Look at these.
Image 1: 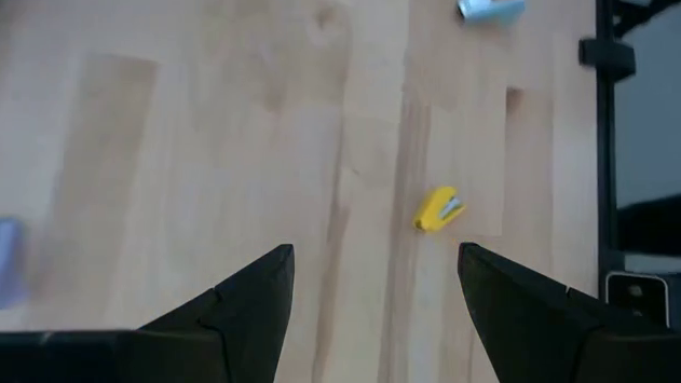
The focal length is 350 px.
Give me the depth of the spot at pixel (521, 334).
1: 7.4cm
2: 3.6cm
1
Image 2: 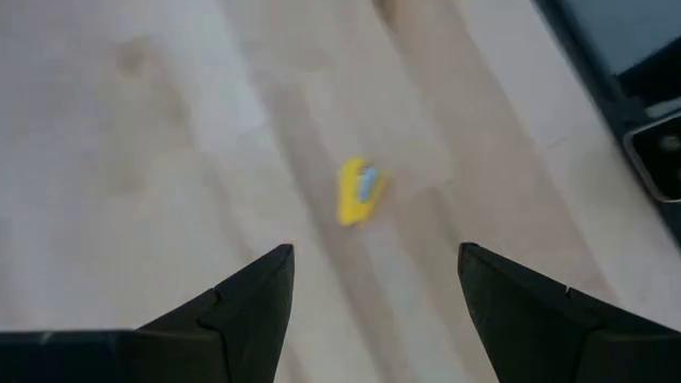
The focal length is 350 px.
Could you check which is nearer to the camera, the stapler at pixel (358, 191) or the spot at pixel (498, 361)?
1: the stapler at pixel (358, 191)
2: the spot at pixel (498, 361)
2
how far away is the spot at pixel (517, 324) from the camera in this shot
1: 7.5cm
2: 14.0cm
1
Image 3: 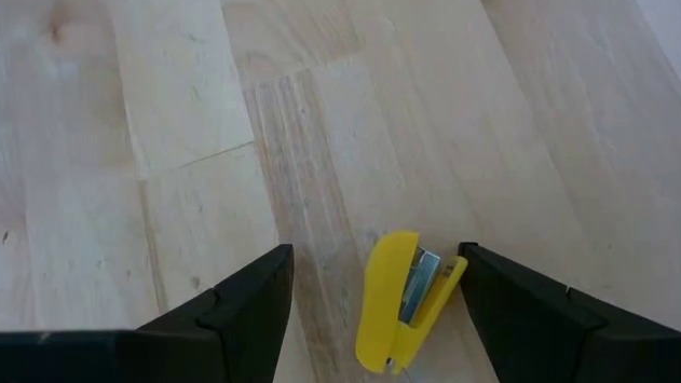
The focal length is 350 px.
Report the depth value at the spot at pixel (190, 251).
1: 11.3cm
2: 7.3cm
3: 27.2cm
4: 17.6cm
1
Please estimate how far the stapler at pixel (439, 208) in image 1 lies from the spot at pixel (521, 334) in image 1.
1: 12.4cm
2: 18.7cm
2
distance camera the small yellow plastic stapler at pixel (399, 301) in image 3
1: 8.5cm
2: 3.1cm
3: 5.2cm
1
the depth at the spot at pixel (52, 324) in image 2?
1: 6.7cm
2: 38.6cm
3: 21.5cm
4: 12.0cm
3
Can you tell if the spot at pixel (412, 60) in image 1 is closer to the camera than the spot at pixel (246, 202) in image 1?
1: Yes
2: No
2
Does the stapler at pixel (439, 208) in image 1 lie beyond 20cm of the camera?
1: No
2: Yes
2
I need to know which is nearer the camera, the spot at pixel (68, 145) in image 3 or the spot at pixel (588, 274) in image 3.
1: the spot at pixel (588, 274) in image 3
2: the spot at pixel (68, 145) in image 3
1
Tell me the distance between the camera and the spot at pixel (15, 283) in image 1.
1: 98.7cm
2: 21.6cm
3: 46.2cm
2
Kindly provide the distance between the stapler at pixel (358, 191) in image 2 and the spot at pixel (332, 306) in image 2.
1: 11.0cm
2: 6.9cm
2
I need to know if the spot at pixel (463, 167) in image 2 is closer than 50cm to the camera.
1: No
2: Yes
2
